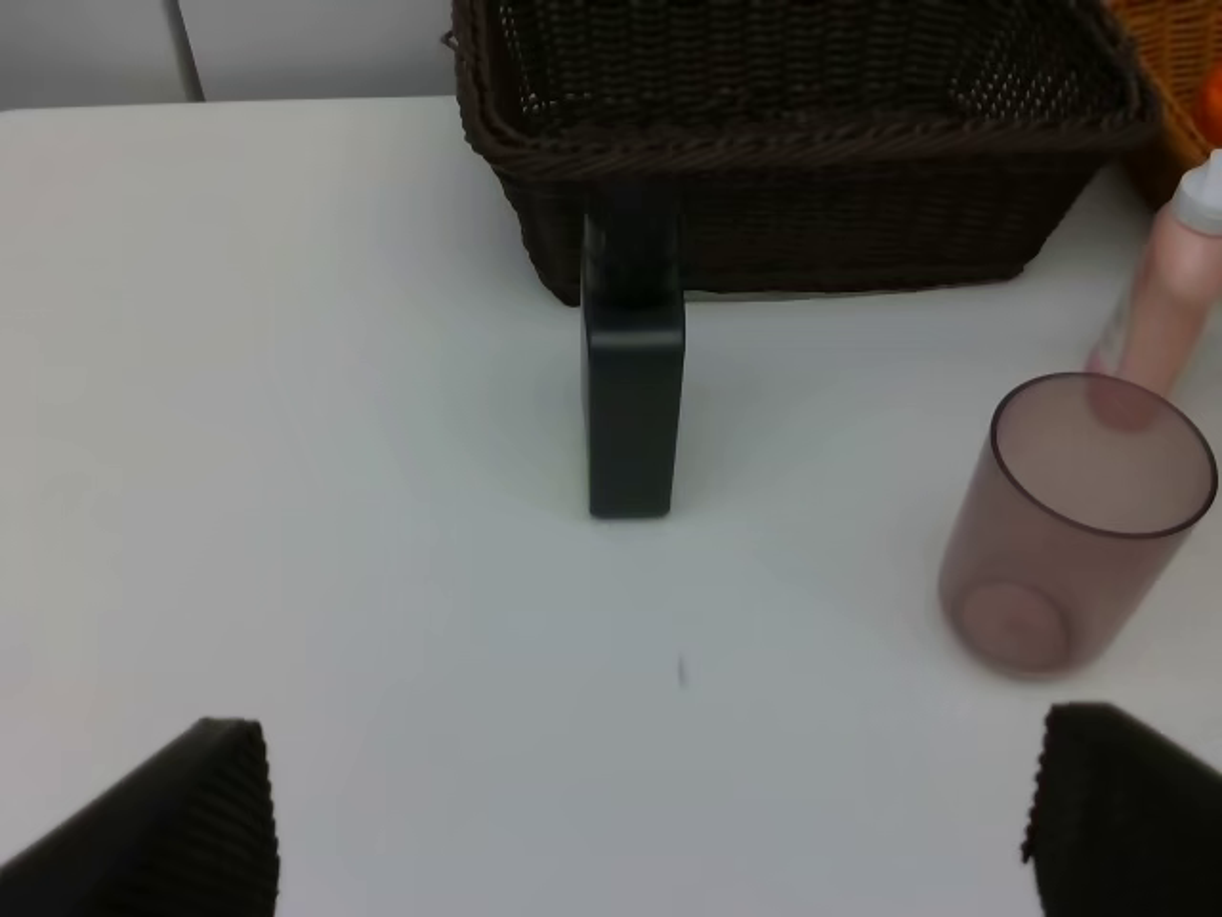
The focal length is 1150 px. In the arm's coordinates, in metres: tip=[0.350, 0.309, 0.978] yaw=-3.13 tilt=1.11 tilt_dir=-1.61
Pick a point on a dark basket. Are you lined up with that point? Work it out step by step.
Dark basket: pixel (800, 136)
Going straight down, the gripper lands: below the picture
Error right in the picture: about 0.088 m
Error up in the picture: about 0.346 m
Picture right, in the arm's axes = (cos(yaw), sin(yaw)) = (cos(-3.13), sin(-3.13)) = (-1.000, -0.012)
Picture up, in the arm's axes = (-sin(yaw), cos(yaw)) = (0.012, -1.000)
Move = error right * picture right + error up * picture up = 0.088 * (-1.000, -0.012) + 0.346 * (0.012, -1.000) = (-0.084, -0.347) m
Goal = tip + move = (0.350, 0.309) + (-0.084, -0.347) = (0.266, -0.038) m
Length of the move = sqrt((-0.084)^2 + (-0.347)^2) = 0.357 m
Lined up (within 0.02 m)? 0.357 >= 0.02, so no
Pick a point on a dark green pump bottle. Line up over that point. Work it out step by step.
Dark green pump bottle: pixel (632, 390)
Going straight down, the gripper lands: below the picture
Error right in the picture: about 0.021 m
Error up in the picture: about 0.222 m
Picture right, in the arm's axes = (cos(yaw), sin(yaw)) = (cos(-3.13), sin(-3.13)) = (-1.000, -0.012)
Picture up, in the arm's axes = (-sin(yaw), cos(yaw)) = (0.012, -1.000)
Move = error right * picture right + error up * picture up = 0.021 * (-1.000, -0.012) + 0.222 * (0.012, -1.000) = (-0.018, -0.222) m
Goal = tip + move = (0.350, 0.309) + (-0.018, -0.222) = (0.332, 0.087) m
Length of the move = sqrt((-0.018)^2 + (-0.222)^2) = 0.223 m
Lined up already (within 0.02 m)? 0.223 >= 0.02, so no
